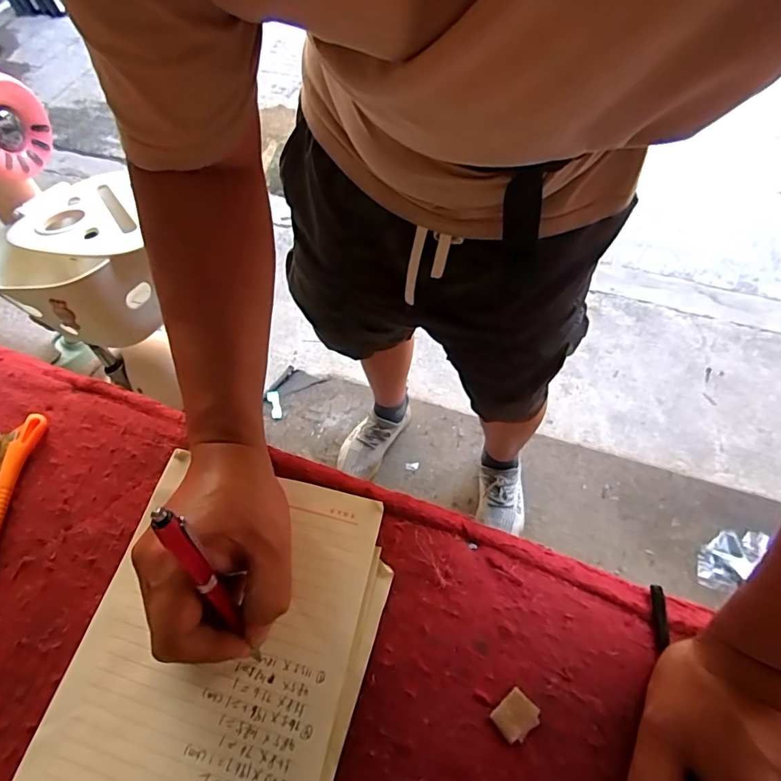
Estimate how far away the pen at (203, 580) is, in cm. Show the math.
Opposite edges: (162, 507), (243, 637)
True size across the line of sight ≈ 8.8 cm
Size in pixels = sqrt((243 - 162)^2 + (637 - 507)^2) = 153 px
Focal length ≈ 480 px
Distance = focal length * true size / size in pixels = 480 * 8.8 / 153 = 27.6 cm
